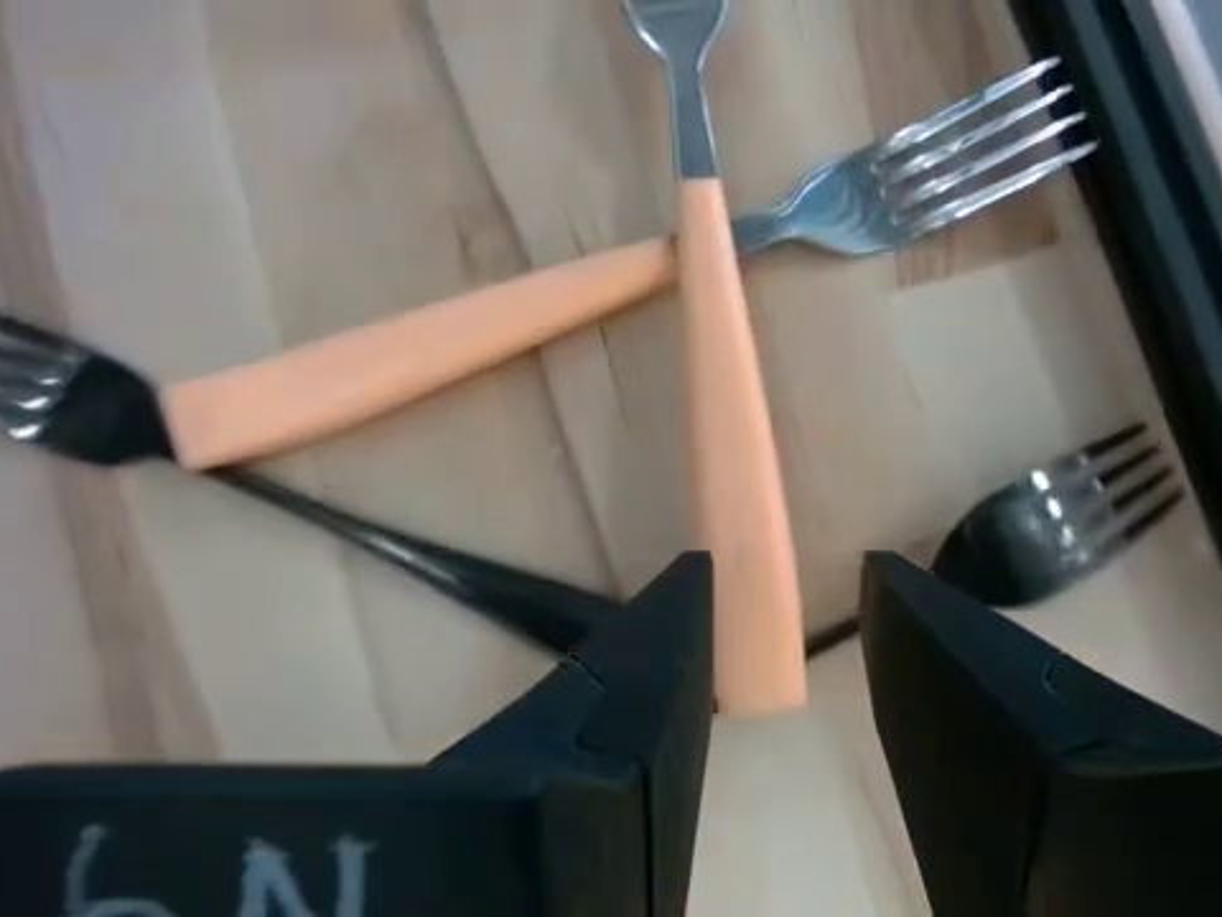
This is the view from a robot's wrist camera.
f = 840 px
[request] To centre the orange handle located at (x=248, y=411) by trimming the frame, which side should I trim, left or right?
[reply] right
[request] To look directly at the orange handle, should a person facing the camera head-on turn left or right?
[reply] right
